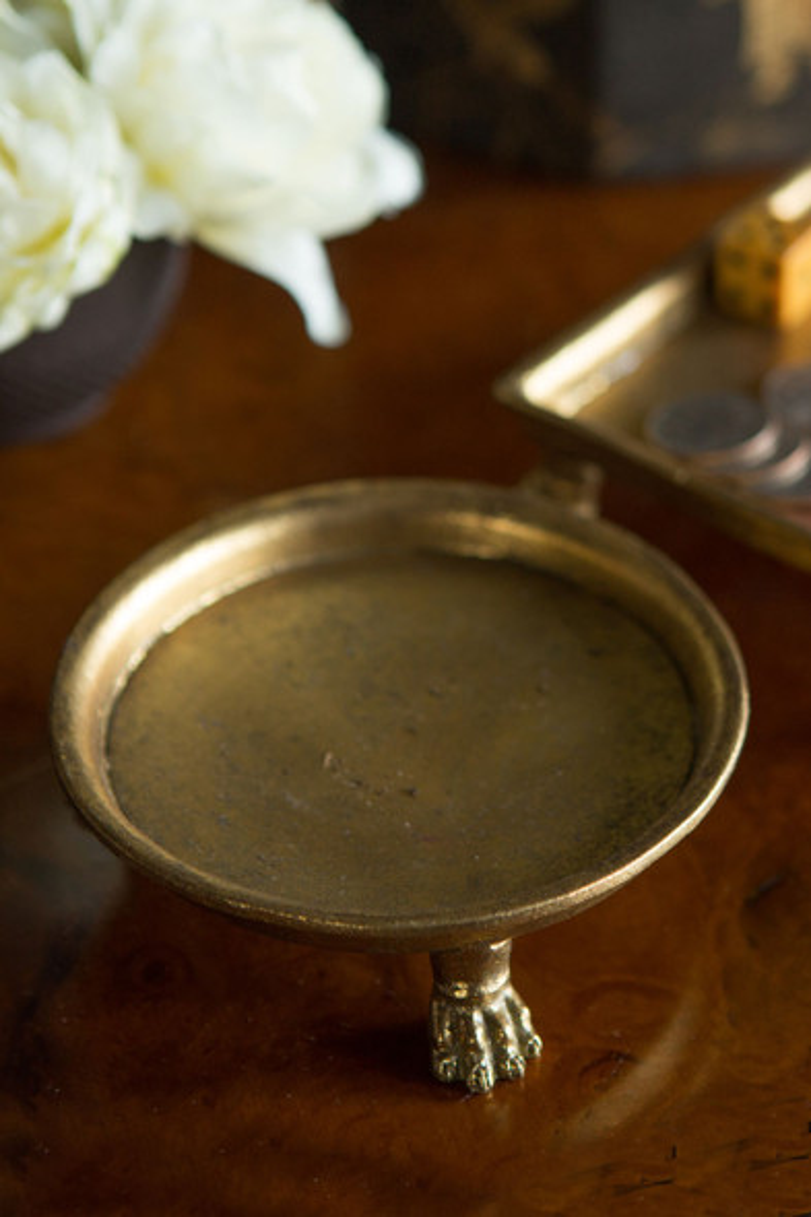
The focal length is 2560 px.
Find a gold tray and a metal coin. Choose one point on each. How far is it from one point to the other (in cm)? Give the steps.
Gold tray: at (405, 729), depth ≈ 40.9 cm
Metal coin: at (715, 430), depth ≈ 47.0 cm
Offset across the image ≈ 7.7 cm
Depth offset = 47.0 - 40.9 = 6.1 cm
Total distance = √(offset across the image² + depth offset²) = √(7.7² + 6.1²) = 9.8 cm
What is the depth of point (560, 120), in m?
0.587
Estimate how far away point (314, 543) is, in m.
0.443
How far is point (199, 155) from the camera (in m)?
0.435
